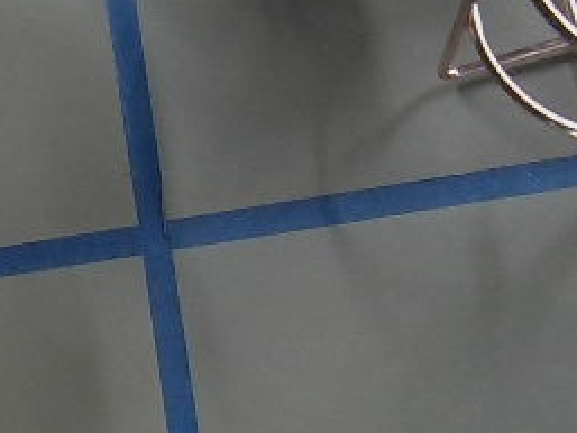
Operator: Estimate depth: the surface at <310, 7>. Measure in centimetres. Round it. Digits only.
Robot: 34
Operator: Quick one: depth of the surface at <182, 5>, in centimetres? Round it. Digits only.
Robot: 34
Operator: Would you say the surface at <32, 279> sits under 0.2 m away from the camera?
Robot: No
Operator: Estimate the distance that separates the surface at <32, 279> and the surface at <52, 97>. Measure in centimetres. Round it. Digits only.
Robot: 6
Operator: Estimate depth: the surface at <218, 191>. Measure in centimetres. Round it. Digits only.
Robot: 34
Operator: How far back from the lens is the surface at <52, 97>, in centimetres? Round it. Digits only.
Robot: 34
